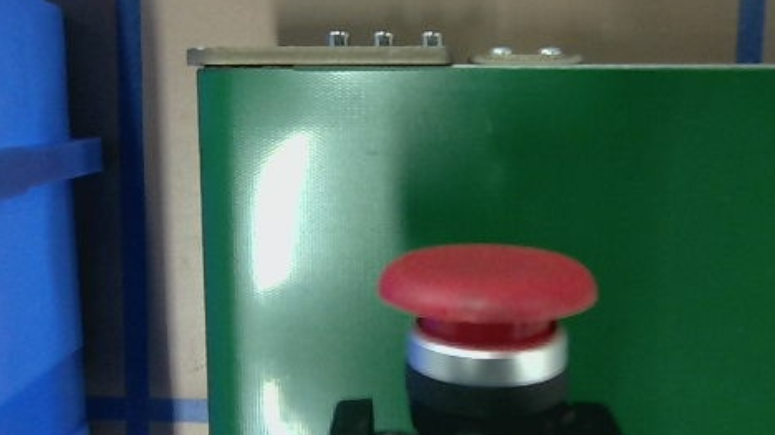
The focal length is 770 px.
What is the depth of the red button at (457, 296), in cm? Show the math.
Actual size ≈ 3.8 cm
Opposite edges: (383, 296), (595, 296)
Size in the image = 595 - 383 = 212 px
Depth = focal length × actual size / size in the image = 770 × 3.8 / 212 = 13.8 cm
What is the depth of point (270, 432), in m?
0.244
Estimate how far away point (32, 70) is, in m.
0.269
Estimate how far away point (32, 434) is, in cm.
27.3
